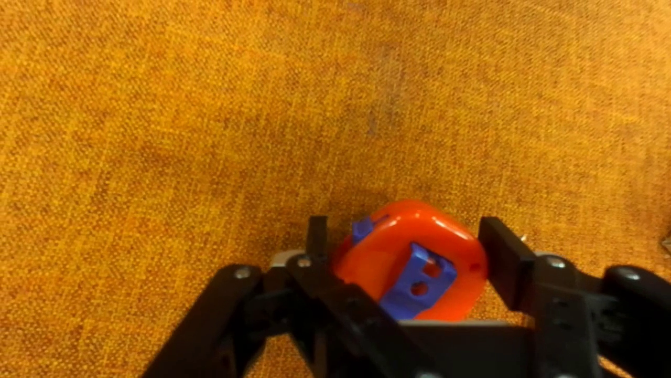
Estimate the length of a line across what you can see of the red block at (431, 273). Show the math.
Physical size ≈ 5.6 cm
Edges: (354, 222), (474, 302)
Size in pixels = √((474 − 354)² + (302 − 222)²) = 144 px
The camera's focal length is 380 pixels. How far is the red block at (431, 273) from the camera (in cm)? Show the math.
Distance from the camera = focal length × physical size / size in pixels = 380 × 5.6 / 144 = 14.8 cm
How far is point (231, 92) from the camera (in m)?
0.171
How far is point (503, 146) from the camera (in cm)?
19.7
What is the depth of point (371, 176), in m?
0.179
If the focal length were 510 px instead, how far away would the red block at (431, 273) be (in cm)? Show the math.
Distance from the camera = focal length × physical size / size in pixels = 510 × 5.6 / 144 = 19.8 cm
